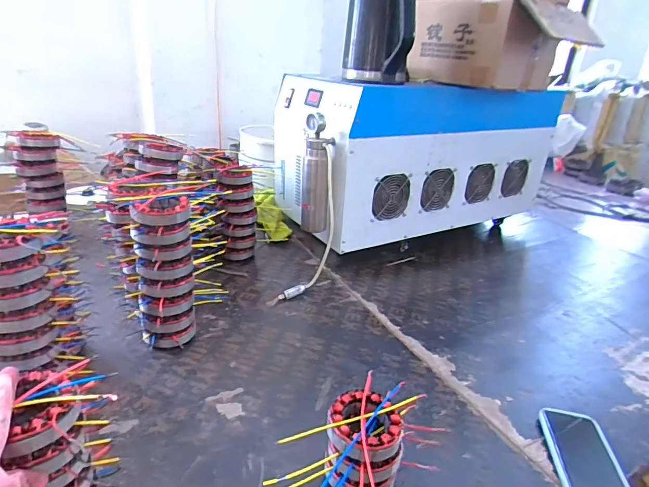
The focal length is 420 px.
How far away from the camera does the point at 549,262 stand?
3.633ft

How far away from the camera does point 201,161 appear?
0.989 meters

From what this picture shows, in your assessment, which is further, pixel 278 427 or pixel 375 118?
pixel 375 118

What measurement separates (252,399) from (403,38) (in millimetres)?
737

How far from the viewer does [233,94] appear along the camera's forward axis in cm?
156.2

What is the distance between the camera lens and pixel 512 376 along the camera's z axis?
71.8 cm

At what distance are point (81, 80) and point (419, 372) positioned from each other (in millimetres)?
1803

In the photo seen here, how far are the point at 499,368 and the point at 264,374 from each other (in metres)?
0.404

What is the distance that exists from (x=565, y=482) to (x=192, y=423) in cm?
49.2

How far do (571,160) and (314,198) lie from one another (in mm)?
1600

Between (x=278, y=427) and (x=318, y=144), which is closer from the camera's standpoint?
(x=278, y=427)

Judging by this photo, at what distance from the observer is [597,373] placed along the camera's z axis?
29.31 inches

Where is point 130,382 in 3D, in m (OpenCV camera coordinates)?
(-0.304, 0.217, 0.652)

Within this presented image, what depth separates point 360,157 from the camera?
0.901 m

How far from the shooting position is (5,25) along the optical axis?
1.568 meters

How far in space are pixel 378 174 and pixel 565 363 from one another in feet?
1.739

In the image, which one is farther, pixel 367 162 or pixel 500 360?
pixel 367 162

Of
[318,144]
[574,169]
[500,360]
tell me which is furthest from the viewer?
[574,169]

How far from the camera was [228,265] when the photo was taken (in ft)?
3.320

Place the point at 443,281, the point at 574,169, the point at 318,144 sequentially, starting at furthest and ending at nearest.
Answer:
the point at 574,169, the point at 443,281, the point at 318,144

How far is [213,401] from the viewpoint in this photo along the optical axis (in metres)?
0.618

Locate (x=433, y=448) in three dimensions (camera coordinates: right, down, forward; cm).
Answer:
(14.7, 27.7, 56.4)

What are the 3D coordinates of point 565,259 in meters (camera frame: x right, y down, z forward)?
(0.658, 0.043, 1.140)
